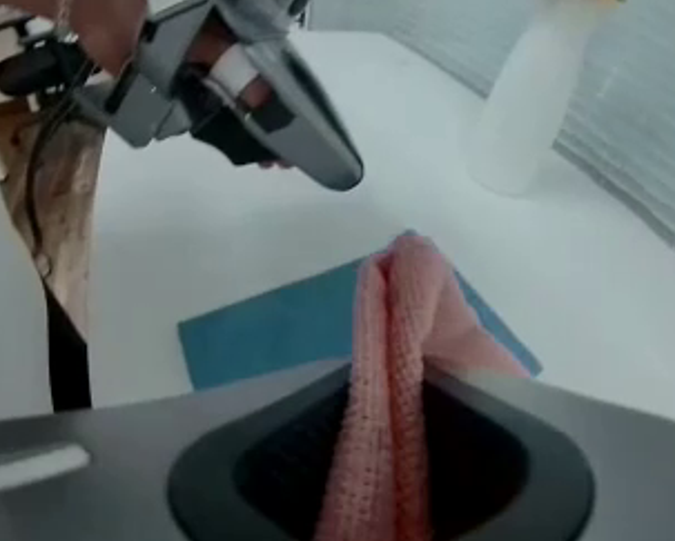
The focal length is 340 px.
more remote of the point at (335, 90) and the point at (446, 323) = The point at (335, 90).
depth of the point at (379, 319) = 107 mm.
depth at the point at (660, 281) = 287 mm.
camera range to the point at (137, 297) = 264 mm.
